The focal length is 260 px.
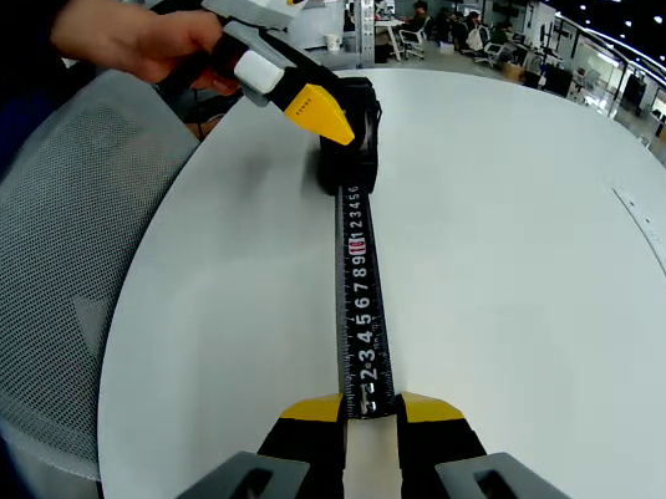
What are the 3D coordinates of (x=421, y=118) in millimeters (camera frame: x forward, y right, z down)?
(300, 109, -173)

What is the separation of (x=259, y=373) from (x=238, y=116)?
404 mm

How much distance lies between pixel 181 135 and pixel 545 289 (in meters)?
0.461

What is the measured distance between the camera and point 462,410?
0.107m

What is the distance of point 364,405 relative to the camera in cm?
10.0

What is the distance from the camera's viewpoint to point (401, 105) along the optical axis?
334mm

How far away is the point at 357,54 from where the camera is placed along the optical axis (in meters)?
0.829

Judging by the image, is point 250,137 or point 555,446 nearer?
point 555,446

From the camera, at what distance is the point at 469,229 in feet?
0.587

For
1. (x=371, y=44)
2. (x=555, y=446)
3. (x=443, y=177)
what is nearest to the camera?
(x=555, y=446)

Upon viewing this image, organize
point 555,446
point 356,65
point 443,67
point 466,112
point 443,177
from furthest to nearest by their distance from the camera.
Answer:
point 443,67 > point 356,65 > point 466,112 > point 443,177 > point 555,446

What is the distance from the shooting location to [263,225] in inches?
8.15

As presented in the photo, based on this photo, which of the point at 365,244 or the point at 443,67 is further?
the point at 443,67

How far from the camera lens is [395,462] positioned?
0.096 m

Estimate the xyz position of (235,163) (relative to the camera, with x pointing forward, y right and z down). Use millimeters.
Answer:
(279, -113, -99)

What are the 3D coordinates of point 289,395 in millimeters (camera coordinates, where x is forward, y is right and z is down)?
(126, -26, 78)

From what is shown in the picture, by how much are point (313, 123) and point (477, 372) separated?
183mm

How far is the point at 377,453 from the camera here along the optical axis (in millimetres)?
101

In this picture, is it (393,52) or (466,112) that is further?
(393,52)

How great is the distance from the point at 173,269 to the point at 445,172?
0.255 meters

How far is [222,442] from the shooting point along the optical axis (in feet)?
0.363

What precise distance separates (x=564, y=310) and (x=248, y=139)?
376 mm

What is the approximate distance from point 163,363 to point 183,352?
0.067ft
